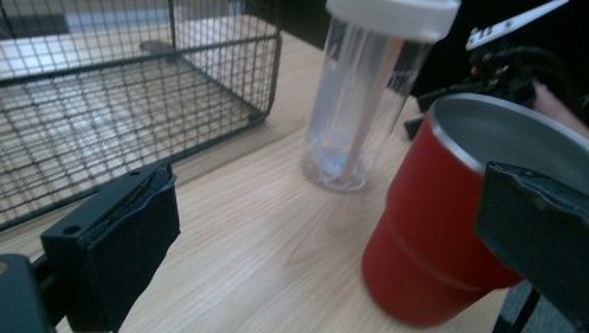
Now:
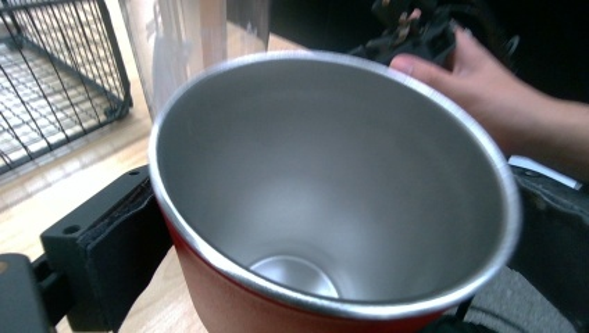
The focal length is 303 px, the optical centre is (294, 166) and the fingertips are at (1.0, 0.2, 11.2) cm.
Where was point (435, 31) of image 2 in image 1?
[522, 84]
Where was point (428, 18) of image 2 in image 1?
[516, 74]
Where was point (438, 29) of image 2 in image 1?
[524, 83]
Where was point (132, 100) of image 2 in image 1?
[270, 111]
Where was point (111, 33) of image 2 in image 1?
[276, 62]
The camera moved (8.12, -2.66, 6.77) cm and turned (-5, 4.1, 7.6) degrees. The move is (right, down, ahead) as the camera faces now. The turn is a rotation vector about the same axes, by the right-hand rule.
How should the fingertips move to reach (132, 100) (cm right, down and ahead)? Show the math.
In image 1: (270, 111)
Lens distortion: small
Corrected for the turn = (270, 111) rotated by (5, -4.1, -7.6) degrees = (238, 88)
Parallax in x = 238 - 132 = 106 px
Pixels from centre = 238 - 294 = -56 px
Depth = (focal length · move right - pixels from centre · move ahead) / parallax = (303 · 8.12 - (-56) · 6.77) / 106 = (2460.36 - (-379.12)) / 106 = 2839.48 / 106 = 26.8 cm
Right of the camera ≈ -14.5 cm
Down from the camera ≈ -5.9 cm
From the fingertips = (right, down, depth) - fingertips = (-14.5, -5.9, 26.8) - (1.0, 0.2, 11.2) = (-15.5, -6.1, 15.6) cm
Is that point where the fingertips would close? no
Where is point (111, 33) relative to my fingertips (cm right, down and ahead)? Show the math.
In image 1: (276, 62)
Lens distortion: small
Corrected for the turn = (276, 62) rotated by (5, -4.1, -7.6) degrees = (237, 35)
Parallax in x = 237 - 111 = 126 px
Pixels from centre = 237 - 294 = -57 px
Depth = (focal length · move right - pixels from centre · move ahead) / parallax = (303 · 8.12 - (-57) · 6.77) / 126 = (2460.36 - (-385.89)) / 126 = 2846.25 / 126 = 22.6 cm
Right of the camera ≈ -13.8 cm
Down from the camera ≈ -10.1 cm
From the fingertips = (right, down, depth) - fingertips = (-13.8, -10.1, 22.6) - (1.0, 0.2, 11.2) = (-14.8, -10.3, 11.4) cm
Is that point where the fingertips would close? no
